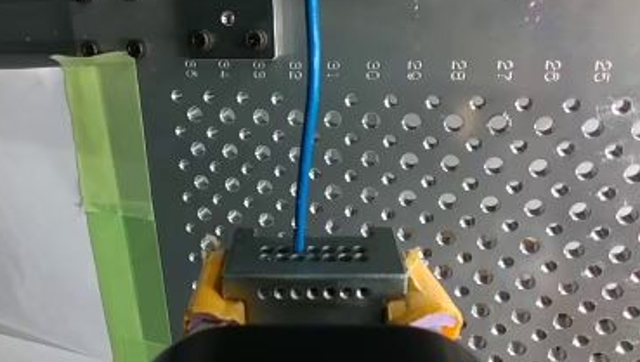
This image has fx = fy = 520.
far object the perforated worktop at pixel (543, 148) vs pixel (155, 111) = pixel (155, 111)
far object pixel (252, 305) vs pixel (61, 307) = pixel (61, 307)
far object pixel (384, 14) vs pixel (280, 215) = pixel (280, 215)
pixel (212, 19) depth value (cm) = 26.8
